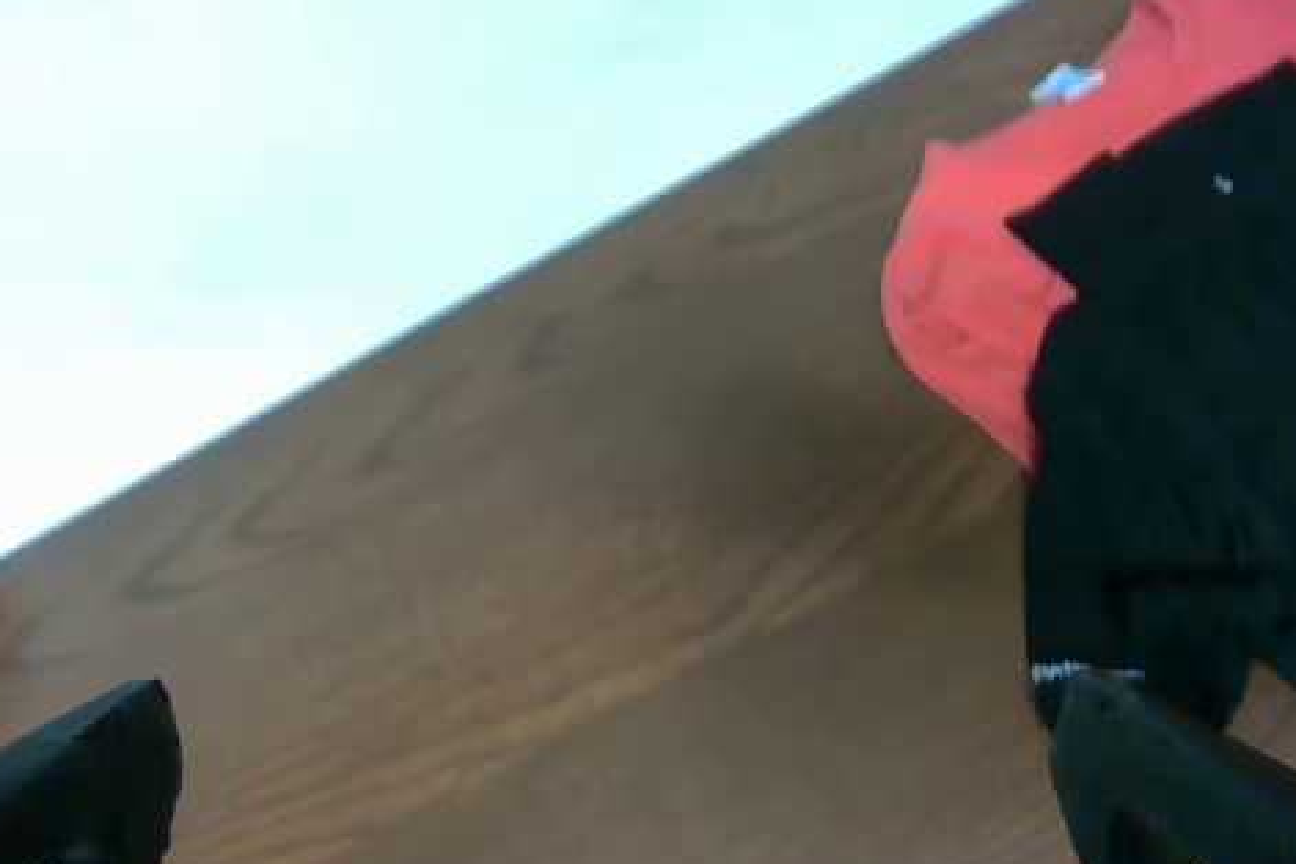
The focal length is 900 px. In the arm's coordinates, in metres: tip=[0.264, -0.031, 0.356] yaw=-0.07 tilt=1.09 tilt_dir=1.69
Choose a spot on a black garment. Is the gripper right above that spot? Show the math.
Black garment: pixel (1261, 513)
Spot straight below the gripper: below the image
Error right in the image ≈ 0.194 m
Error up in the image ≈ 0.181 m
Image right, in the arm's axes = (cos(yaw), sin(yaw)) = (cos(-0.07), sin(-0.07)) = (0.998, -0.070)
Image up, in the arm's axes = (-sin(yaw), cos(yaw)) = (0.070, 0.998)
Move = error right * image right + error up * image up = 0.194 * (0.998, -0.070) + 0.181 * (0.070, 0.998) = (0.206, 0.167) m
New position = tip + move = (0.264, -0.031) + (0.206, 0.167) = (0.470, 0.136) m
Distance to move = sqrt(0.206^2 + 0.167^2) = 0.265 m
Lined up (within 0.02 m)? 0.265 >= 0.02, so no
